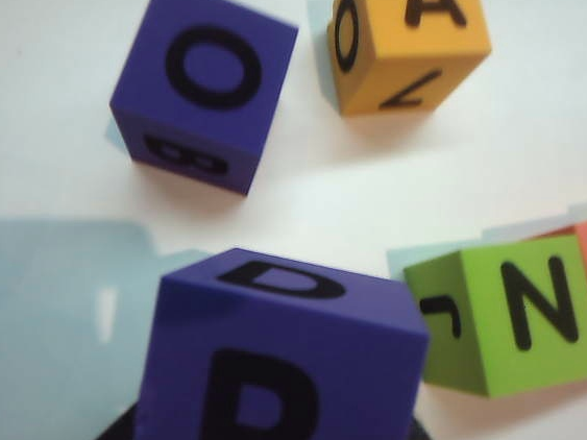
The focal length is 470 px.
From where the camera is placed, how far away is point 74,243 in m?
0.19

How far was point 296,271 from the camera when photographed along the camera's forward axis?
4.48 inches

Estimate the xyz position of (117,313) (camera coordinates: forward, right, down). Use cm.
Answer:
(18.9, -6.9, 3.7)

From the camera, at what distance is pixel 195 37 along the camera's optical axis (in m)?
0.17

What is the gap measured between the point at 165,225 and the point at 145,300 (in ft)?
0.10

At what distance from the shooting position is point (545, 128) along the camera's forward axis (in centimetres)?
24.1

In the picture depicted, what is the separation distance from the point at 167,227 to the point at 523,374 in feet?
0.48

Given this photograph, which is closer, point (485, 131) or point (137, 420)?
point (137, 420)

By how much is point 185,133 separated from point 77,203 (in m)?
0.07

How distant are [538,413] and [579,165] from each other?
12.6 cm

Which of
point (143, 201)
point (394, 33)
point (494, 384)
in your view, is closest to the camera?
point (494, 384)

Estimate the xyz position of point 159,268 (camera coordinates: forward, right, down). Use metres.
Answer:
(0.195, -0.054, 0.020)

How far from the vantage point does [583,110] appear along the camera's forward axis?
248 millimetres

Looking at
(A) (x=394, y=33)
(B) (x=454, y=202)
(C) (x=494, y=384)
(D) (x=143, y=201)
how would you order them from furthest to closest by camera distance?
(B) (x=454, y=202) → (D) (x=143, y=201) → (A) (x=394, y=33) → (C) (x=494, y=384)

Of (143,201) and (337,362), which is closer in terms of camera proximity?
(337,362)

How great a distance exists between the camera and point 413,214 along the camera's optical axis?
219mm

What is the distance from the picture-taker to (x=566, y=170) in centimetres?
23.8

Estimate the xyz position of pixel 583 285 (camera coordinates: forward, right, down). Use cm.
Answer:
(16.9, 10.6, 2.4)

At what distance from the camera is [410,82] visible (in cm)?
20.0

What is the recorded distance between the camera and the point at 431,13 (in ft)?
0.60

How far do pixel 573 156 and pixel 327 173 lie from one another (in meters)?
0.13

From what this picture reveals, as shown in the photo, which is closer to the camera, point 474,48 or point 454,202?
point 474,48

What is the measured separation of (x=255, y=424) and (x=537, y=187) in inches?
7.95
